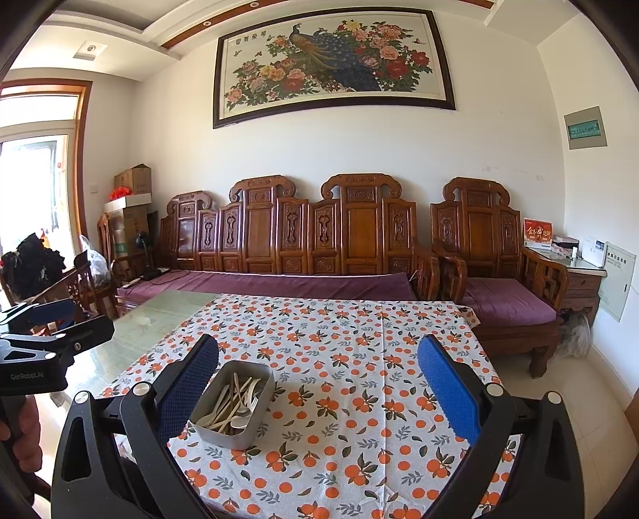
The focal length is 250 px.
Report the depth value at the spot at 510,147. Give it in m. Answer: 1.194 metres.
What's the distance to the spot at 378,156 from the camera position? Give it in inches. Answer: 57.8 inches.
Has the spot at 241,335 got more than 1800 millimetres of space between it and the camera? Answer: Nope.
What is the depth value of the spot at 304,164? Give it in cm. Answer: 158.9 centimetres.
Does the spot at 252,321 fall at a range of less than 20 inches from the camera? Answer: Nope.
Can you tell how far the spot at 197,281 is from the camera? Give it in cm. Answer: 155.6 centimetres.
